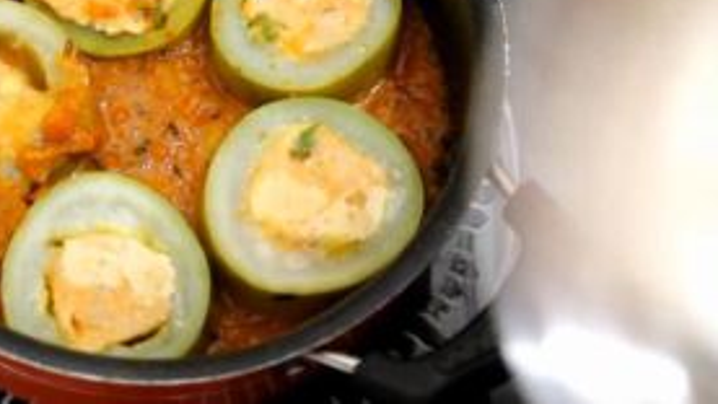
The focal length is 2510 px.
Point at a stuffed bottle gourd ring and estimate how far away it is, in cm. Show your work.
Pixel: (309, 198)
Opposite edges: (203, 218), (418, 177)
Span in pixels = √((418 - 203)² + (218 - 177)²) = 219 px
Actual span ≈ 6.7 cm
Depth = focal length · actual span / span in pixels = 2510 · 6.7 / 219 = 76.8 cm
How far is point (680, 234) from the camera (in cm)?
81.7
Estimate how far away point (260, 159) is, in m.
0.778
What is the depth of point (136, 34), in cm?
81.0
